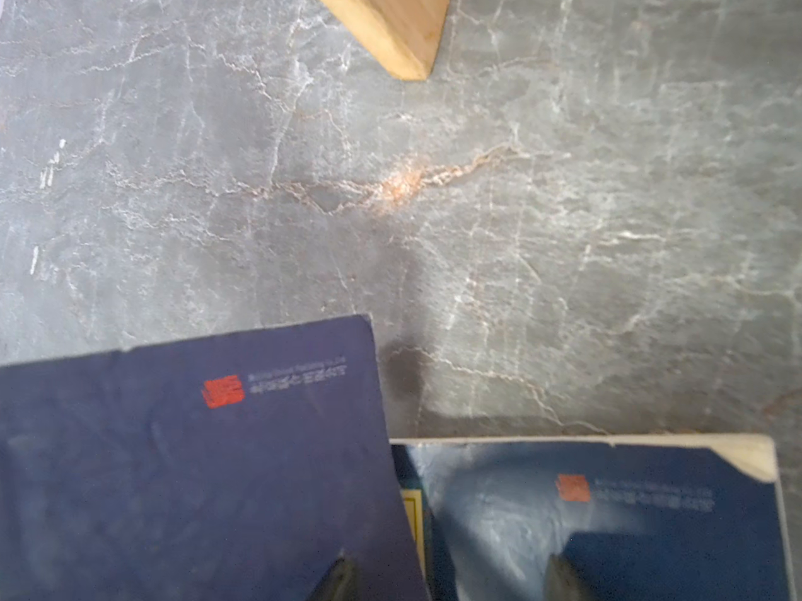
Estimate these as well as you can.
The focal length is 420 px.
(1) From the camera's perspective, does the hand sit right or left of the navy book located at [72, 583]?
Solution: right
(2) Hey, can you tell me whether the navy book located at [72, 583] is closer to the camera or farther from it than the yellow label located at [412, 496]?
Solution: closer
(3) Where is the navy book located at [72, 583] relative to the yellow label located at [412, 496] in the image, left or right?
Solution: left
